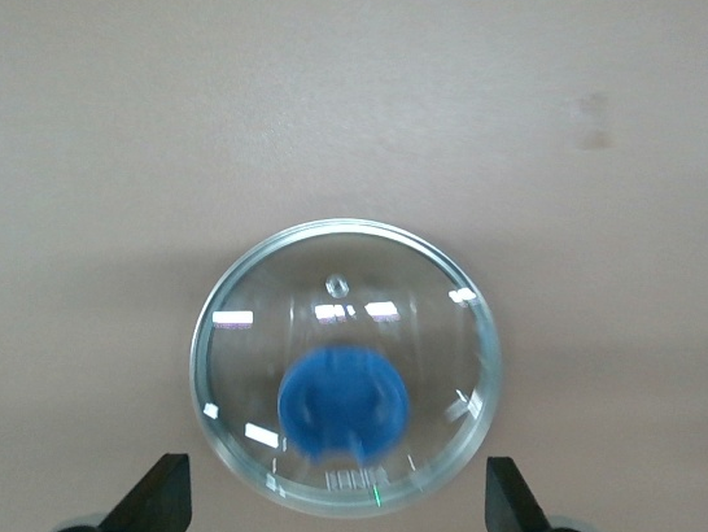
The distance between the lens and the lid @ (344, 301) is 284 mm.
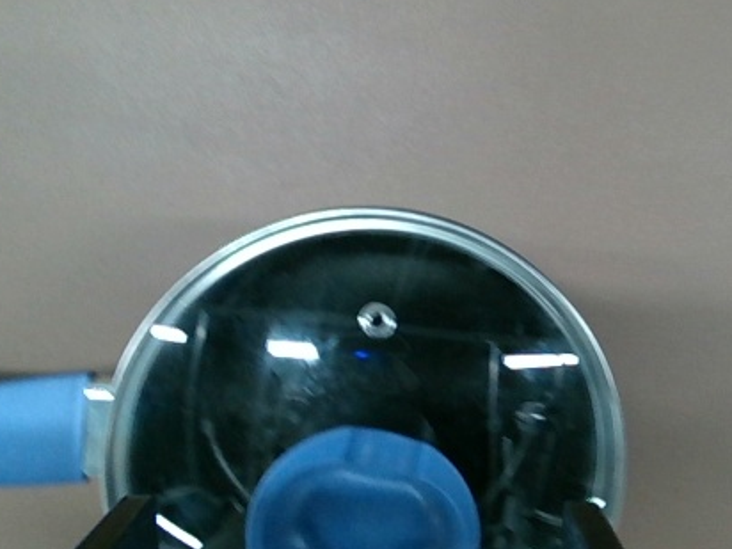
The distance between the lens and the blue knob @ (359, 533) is 183 mm.
